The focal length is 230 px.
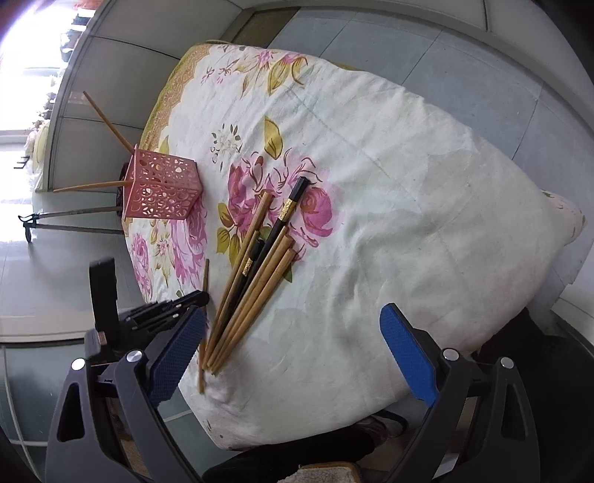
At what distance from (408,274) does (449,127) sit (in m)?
0.104

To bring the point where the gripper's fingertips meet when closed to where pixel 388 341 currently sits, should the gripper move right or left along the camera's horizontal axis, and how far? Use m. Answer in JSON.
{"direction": "right", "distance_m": 0.049}

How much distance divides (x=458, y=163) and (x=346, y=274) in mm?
111

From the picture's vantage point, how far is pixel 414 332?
3.31 inches

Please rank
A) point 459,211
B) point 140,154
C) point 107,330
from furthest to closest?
point 140,154
point 107,330
point 459,211

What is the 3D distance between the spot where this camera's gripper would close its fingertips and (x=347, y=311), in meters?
0.053

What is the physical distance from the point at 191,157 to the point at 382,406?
0.399 metres

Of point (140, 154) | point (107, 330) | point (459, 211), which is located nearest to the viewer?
point (459, 211)

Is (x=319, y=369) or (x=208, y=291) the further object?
(x=208, y=291)

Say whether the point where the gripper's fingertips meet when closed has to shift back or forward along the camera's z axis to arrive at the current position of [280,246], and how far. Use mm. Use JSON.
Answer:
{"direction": "forward", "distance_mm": 70}

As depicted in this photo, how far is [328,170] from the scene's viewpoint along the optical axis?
0.561 ft

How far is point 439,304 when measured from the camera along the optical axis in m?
0.120

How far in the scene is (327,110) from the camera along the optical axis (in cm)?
16.9

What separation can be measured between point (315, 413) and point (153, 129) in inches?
26.06

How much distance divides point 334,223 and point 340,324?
7.7 centimetres

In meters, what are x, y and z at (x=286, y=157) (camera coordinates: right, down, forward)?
(-0.006, -0.081, 0.199)

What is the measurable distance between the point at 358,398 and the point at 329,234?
0.450ft

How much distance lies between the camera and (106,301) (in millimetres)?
154

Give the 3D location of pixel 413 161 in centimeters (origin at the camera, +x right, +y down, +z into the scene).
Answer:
(7.9, -5.5, 12.8)

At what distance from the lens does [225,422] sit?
275 millimetres

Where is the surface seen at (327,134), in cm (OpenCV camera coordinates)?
(2.8, -9.0, 17.0)

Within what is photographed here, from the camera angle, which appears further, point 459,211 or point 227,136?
point 227,136

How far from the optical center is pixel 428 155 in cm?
12.1

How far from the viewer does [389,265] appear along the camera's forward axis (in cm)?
14.3

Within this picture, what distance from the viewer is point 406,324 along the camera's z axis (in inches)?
3.59

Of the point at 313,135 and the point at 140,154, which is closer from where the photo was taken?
the point at 313,135

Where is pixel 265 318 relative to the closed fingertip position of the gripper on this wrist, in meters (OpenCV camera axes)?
(-0.028, 0.036, 0.088)
